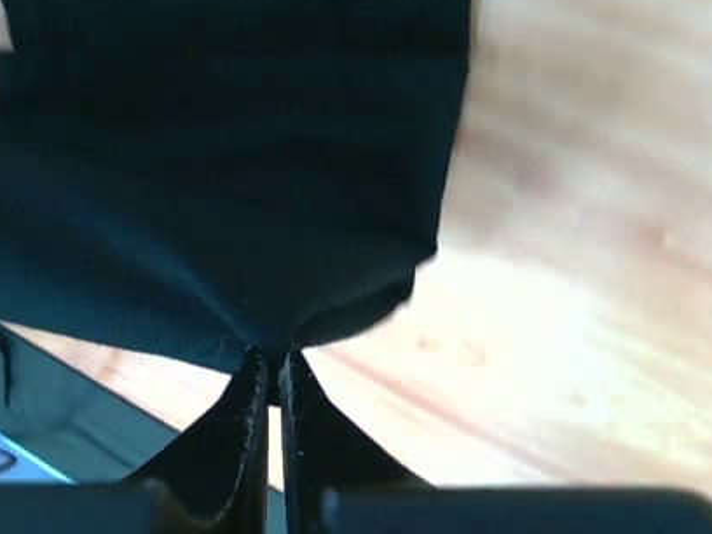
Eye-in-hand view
quick check: the cloth located at (222, 112) or the surface at (451, 9) closer to cam? Tell me briefly.
Pretty sure it's the surface at (451, 9).

Depth-wise, which is further back, the surface at (527, 227) or the surface at (309, 388)? Tell me briefly.
The surface at (527, 227) is the farther one.

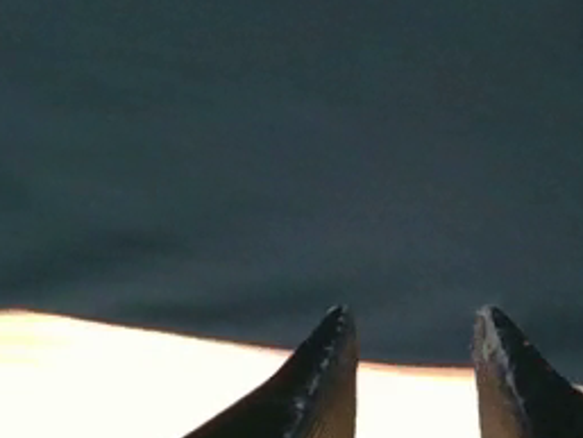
quick check: the surface at (191, 212) or the black cloth located at (434, 10) closer to cam? Tell me briefly.
Pretty sure it's the black cloth located at (434, 10).

